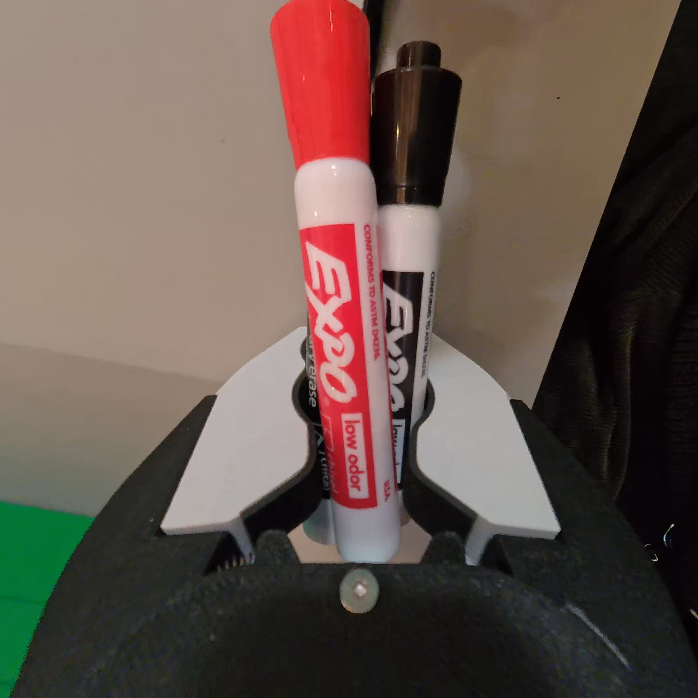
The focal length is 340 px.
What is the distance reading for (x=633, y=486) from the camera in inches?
8.05

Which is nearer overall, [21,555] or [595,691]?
[595,691]

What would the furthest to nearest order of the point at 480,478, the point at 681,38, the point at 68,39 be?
the point at 681,38 → the point at 68,39 → the point at 480,478

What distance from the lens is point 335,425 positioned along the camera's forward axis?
0.253 ft

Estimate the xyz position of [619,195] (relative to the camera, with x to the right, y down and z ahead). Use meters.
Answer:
(0.158, -0.089, 0.191)

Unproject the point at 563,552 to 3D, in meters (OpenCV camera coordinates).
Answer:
(0.038, 0.036, 0.055)

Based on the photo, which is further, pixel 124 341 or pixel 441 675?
pixel 124 341

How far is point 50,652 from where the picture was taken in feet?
0.15

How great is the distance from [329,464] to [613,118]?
0.533 feet

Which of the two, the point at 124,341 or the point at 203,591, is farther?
the point at 124,341

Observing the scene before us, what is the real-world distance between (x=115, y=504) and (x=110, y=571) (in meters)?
0.01

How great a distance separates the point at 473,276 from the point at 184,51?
142mm

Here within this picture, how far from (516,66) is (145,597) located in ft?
0.61

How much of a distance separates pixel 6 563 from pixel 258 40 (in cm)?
23.5

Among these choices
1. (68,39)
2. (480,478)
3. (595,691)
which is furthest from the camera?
(68,39)

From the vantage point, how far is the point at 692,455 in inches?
6.82

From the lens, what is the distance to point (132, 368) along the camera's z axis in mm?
165

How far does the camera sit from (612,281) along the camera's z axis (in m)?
0.19

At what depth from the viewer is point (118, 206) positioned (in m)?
0.15

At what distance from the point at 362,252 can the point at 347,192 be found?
11 mm

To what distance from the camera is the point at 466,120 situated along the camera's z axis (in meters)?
0.13

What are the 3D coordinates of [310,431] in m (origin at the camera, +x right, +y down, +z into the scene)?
(-0.009, 0.021, 0.082)

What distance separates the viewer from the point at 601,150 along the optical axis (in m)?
0.13
